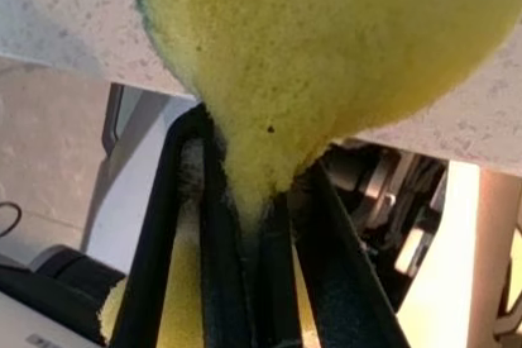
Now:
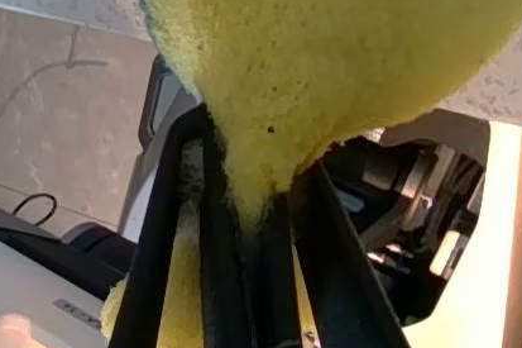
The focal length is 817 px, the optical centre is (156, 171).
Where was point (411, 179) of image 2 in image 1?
[375, 178]
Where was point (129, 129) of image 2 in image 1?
[92, 132]
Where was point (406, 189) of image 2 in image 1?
[370, 188]
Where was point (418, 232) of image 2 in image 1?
[382, 229]
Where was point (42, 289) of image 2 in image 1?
[14, 324]
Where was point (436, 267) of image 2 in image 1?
[401, 264]
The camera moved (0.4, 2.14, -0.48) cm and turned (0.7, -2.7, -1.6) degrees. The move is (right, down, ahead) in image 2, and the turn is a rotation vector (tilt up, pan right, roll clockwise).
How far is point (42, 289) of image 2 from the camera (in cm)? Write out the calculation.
Same point in image 1: (14, 324)
Lens distortion: small
Corrected for the turn = (14, 324) rotated by (-0.7, 2.7, 1.6) degrees = (49, 330)
Shift in y = 330 - 289 = 41 px
Pixels from centre = 330 - 171 = 159 px
Depth = (focal length * move down - pixels from centre * move ahead) / shift = (817 * 2.14 - 159 * (-0.48)) / 41 = (1748.38 - (-76.32)) / 41 = 1824.7 / 41 = 44.5 cm
